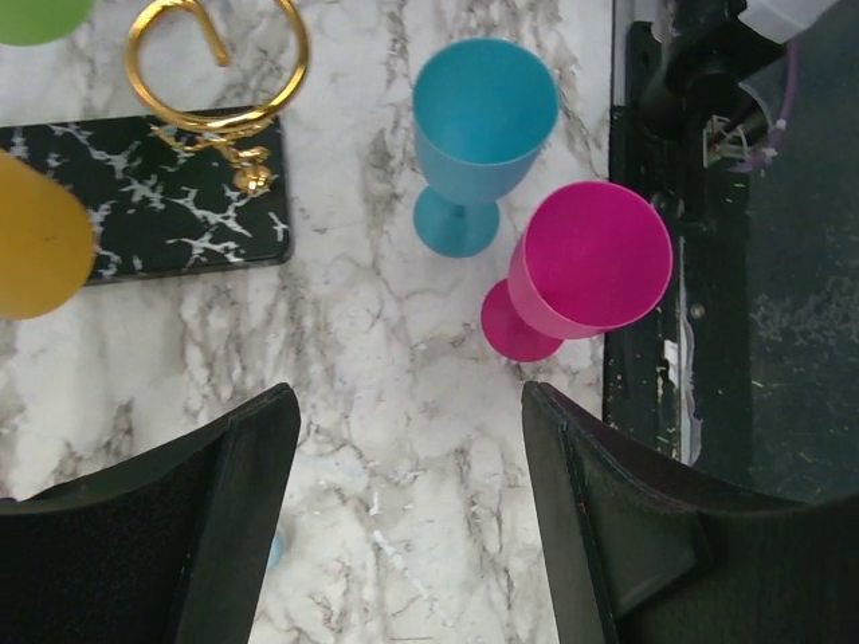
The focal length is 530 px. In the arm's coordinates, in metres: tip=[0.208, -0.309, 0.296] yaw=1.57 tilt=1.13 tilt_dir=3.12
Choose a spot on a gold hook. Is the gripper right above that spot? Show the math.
Gold hook: at (255, 173)
Going straight down, the gripper lands at: (409, 440)
Offset right in the image ~ -0.128 m
Offset up in the image ~ 0.213 m
Image right, in the arm's axes = (cos(yaw), sin(yaw)) = (cos(1.57), sin(1.57)) = (0.001, 1.000)
Image up, in the arm's axes = (-sin(yaw), cos(yaw)) = (-1.000, 0.001)
Move = offset right * image right + offset up * image up = -0.128 * (0.001, 1.000) + 0.213 * (-1.000, 0.001) = (-0.213, -0.128) m
Goal = tip + move = (0.208, -0.309) + (-0.213, -0.128) = (-0.005, -0.437) m
Distance to move = sqrt((-0.213)**2 + (-0.128)**2) = 0.249 m
Lined up (within 0.02 m)? 0.249 >= 0.02, so no
